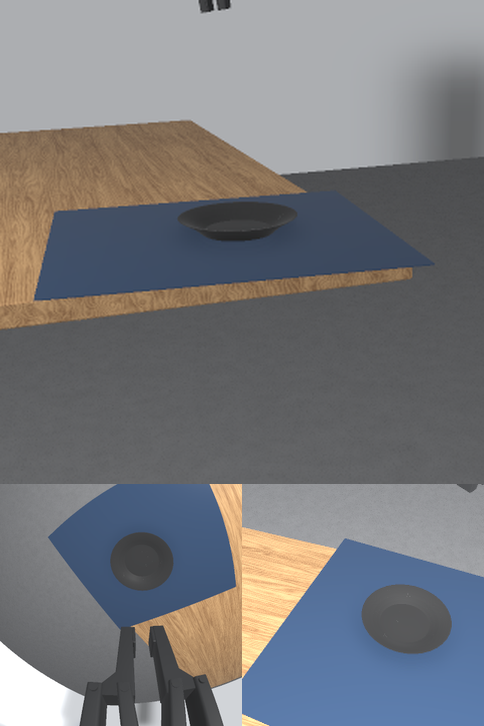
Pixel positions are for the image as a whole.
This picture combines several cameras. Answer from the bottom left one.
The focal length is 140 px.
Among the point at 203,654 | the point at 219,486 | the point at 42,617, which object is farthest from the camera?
the point at 42,617

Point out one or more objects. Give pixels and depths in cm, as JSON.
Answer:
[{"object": "plate", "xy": [141, 561], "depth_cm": 34.3}]

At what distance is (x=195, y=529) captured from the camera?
0.892 feet

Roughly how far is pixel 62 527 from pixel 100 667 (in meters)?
2.675

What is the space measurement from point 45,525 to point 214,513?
4.575 feet

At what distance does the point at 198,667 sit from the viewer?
640mm

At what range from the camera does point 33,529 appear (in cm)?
110.8

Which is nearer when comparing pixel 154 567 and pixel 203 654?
pixel 154 567

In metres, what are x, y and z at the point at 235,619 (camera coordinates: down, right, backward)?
(0.058, 0.440, -0.416)

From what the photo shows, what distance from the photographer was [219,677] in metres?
0.732

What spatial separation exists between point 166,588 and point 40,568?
1.500 metres

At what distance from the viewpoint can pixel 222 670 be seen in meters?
0.666

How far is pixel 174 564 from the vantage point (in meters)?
0.338

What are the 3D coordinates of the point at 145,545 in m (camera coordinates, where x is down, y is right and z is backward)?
(-0.144, 0.059, -0.316)

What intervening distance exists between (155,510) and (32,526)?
140.9 centimetres

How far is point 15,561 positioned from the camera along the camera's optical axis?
1359 millimetres

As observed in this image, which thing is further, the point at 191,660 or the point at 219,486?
the point at 191,660

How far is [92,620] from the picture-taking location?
1.771 m
